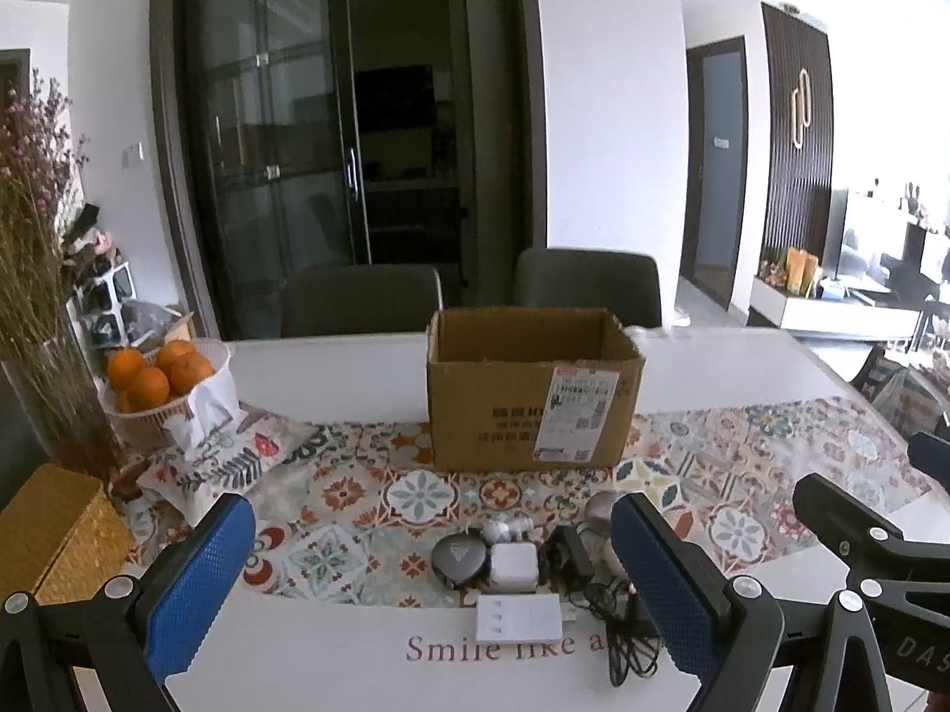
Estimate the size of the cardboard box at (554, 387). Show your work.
True span ≈ 23.2 cm
Opposite edges: (428, 390), (639, 385)
Span in pixels = √((639 − 428)² + (390 − 385)²) = 211 px
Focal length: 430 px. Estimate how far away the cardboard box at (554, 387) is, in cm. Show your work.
Distance = focal length × true span / span in pixels = 430 × 23.2 / 211 = 47.3 cm
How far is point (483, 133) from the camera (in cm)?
155.1
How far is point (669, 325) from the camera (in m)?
1.748
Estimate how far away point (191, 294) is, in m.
1.722
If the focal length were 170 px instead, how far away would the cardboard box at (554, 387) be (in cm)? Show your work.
Distance = focal length × true span / span in pixels = 170 × 23.2 / 211 = 18.7 cm
